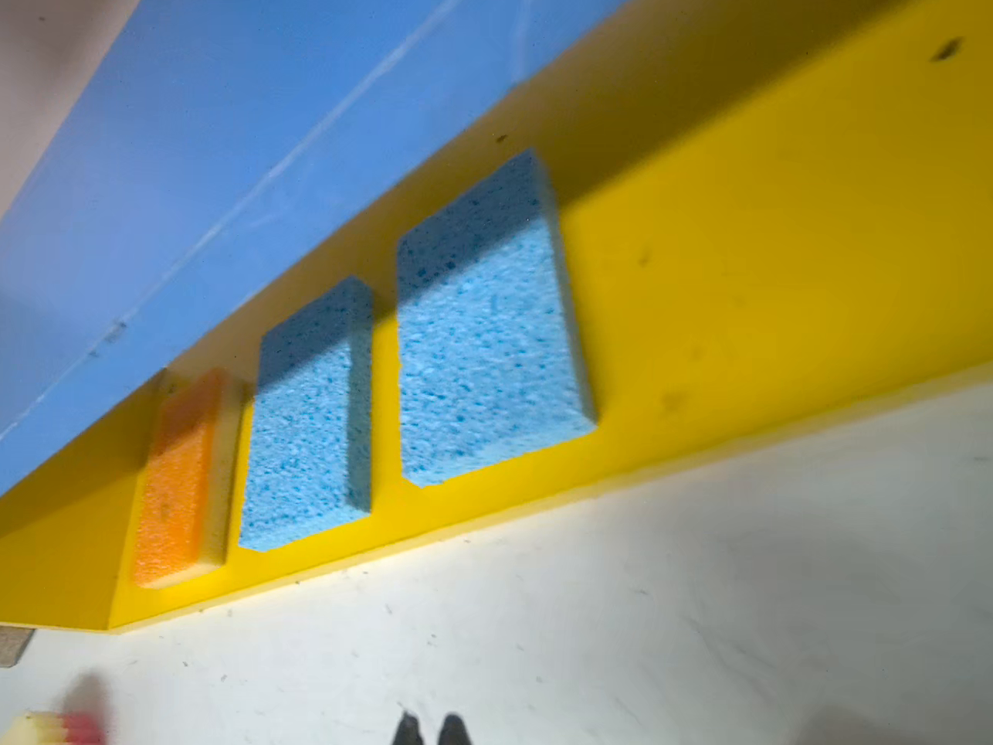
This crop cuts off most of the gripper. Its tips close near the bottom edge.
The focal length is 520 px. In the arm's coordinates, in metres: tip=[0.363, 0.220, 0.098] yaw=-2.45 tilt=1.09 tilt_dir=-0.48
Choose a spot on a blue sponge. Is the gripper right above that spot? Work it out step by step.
Blue sponge: pixel (495, 394)
Where the gripper would land: (597, 737)
Offset right in the picture: about -0.010 m
Offset up in the picture: about 0.103 m
Picture right, in the arm's axes = (cos(yaw), sin(yaw)) = (cos(-2.45), sin(-2.45)) = (-0.770, -0.638)
Picture up, in the arm's axes = (-sin(yaw), cos(yaw)) = (0.638, -0.770)
Move = offset right * picture right + offset up * picture up = -0.010 * (-0.770, -0.638) + 0.103 * (0.638, -0.770) = (0.073, -0.073) m
Target = tip + move = (0.363, 0.220) + (0.073, -0.073) = (0.436, 0.147) m
Distance to move = sqrt(0.073^2 + (-0.073)^2) = 0.103 m
Lined up (within 0.02 m)? 0.103 >= 0.02, so no
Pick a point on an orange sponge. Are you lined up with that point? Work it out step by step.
Orange sponge: pixel (191, 455)
Where the gripper would land: (597, 737)
Offset right in the picture: about -0.206 m
Offset up in the picture: about 0.137 m
Picture right, in the arm's axes = (cos(yaw), sin(yaw)) = (cos(-2.45), sin(-2.45)) = (-0.770, -0.638)
Picture up, in the arm's axes = (-sin(yaw), cos(yaw)) = (0.638, -0.770)
Move = offset right * picture right + offset up * picture up = -0.206 * (-0.770, -0.638) + 0.137 * (0.638, -0.770) = (0.246, 0.026) m
Target = tip + move = (0.363, 0.220) + (0.246, 0.026) = (0.609, 0.246) m
Distance to move = sqrt(0.246^2 + 0.026^2) = 0.247 m
Lined up (within 0.02 m)? 0.247 >= 0.02, so no
